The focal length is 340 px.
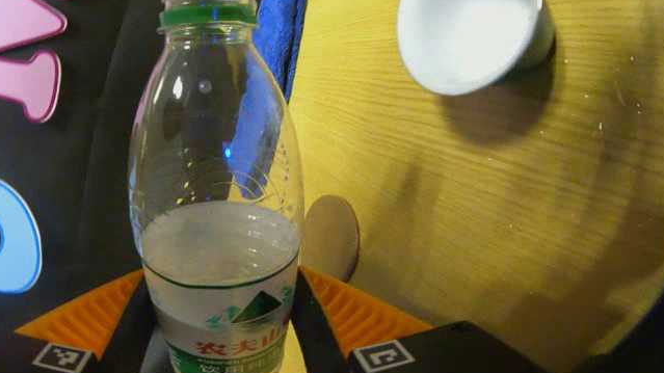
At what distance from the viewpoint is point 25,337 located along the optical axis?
0.189 ft

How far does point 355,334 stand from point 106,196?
0.508 metres

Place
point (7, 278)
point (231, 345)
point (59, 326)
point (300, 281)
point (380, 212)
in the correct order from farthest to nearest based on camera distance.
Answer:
point (7, 278)
point (380, 212)
point (300, 281)
point (231, 345)
point (59, 326)

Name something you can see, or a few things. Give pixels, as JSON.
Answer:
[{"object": "coaster", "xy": [332, 238]}, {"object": "white teacup", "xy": [473, 11]}]

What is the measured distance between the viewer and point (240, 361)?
0.392 feet

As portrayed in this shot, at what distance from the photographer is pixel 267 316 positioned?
0.113m

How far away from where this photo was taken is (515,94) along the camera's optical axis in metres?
0.123

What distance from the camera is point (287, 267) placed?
0.365 ft

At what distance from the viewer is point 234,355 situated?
11.6 cm

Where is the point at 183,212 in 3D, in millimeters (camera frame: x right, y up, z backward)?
(-42, -10, -91)

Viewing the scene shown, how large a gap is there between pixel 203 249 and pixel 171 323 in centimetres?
4.5

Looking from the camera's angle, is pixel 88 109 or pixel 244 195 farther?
pixel 88 109

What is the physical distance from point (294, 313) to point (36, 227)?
1.670 feet

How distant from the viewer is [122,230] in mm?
490

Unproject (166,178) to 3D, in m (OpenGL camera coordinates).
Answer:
(-0.046, 0.002, -0.087)

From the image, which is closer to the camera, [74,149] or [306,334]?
[306,334]

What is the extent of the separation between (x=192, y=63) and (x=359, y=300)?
0.110m

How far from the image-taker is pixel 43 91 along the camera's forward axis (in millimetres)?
329
